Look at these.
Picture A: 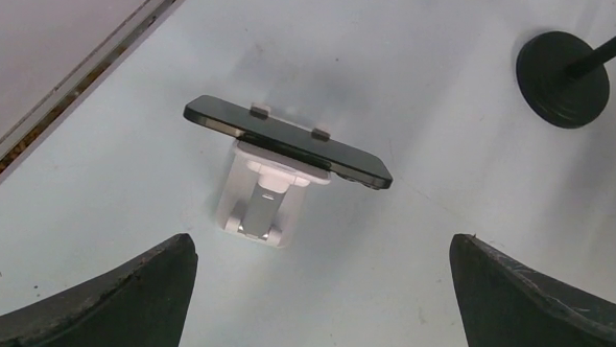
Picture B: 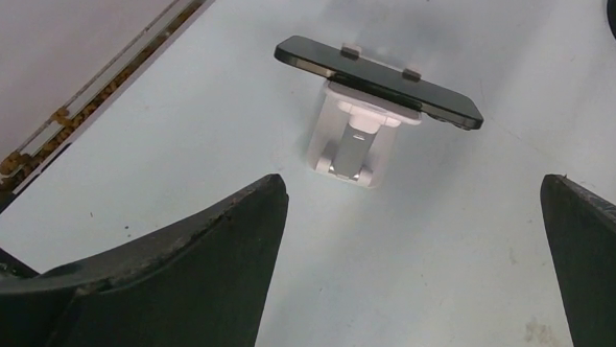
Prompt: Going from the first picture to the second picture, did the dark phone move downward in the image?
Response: no

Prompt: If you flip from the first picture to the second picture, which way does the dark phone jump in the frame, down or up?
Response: up

